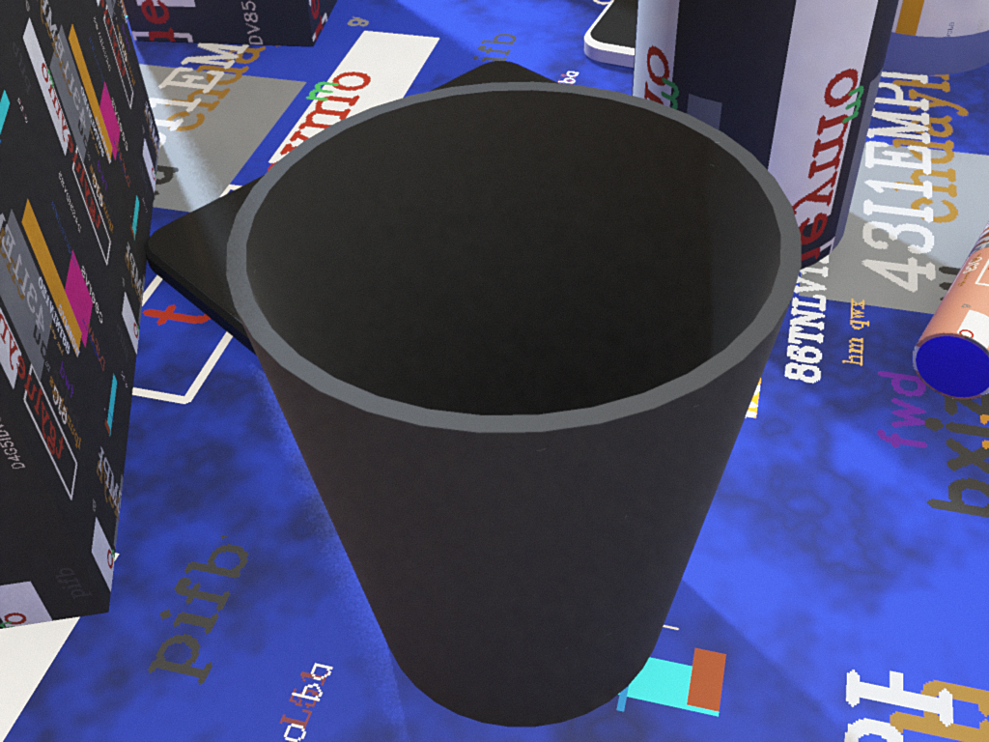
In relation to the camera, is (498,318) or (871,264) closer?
(498,318)

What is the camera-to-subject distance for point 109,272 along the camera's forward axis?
0.926 ft

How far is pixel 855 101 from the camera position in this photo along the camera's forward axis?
0.276 m

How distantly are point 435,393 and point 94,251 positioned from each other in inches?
3.92

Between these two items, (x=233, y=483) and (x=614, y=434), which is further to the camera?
(x=233, y=483)

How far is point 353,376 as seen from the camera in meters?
0.213

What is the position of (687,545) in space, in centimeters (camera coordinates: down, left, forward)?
(3.0, -3.3, 18.9)

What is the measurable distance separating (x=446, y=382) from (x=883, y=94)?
237 mm

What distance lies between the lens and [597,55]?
40.7 cm

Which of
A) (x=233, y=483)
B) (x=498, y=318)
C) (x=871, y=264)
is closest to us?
(x=498, y=318)

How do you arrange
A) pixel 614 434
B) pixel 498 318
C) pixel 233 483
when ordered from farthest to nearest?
pixel 233 483, pixel 498 318, pixel 614 434

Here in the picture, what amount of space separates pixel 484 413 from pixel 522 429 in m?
0.105

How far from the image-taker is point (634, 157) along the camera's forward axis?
200 mm

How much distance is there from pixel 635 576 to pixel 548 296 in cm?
6.8

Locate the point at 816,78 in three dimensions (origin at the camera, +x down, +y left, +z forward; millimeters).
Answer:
(-71, -78, 265)

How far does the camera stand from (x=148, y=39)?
17.06 inches

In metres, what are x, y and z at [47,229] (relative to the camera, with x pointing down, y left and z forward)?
(-0.030, 0.096, 0.234)

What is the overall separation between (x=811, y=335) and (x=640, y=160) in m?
0.119

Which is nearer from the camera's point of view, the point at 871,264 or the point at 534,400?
the point at 534,400

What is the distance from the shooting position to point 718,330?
0.638 ft

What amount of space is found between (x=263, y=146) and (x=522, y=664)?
0.240m

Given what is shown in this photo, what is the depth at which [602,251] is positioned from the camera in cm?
21.4

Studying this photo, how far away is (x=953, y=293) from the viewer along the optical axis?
0.926 feet
